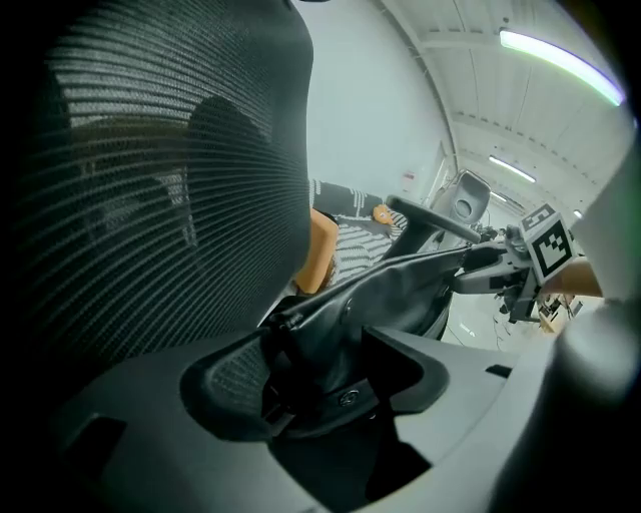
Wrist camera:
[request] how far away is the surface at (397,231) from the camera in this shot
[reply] 1.69 meters
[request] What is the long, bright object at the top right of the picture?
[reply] It is a tube-shaped ceiling light.
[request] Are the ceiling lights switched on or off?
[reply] The ceiling lights are switched on.
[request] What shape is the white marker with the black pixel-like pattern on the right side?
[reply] The marker is square.
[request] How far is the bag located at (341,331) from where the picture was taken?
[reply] 0.09 meters
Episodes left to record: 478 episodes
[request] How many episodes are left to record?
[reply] 478 episodes
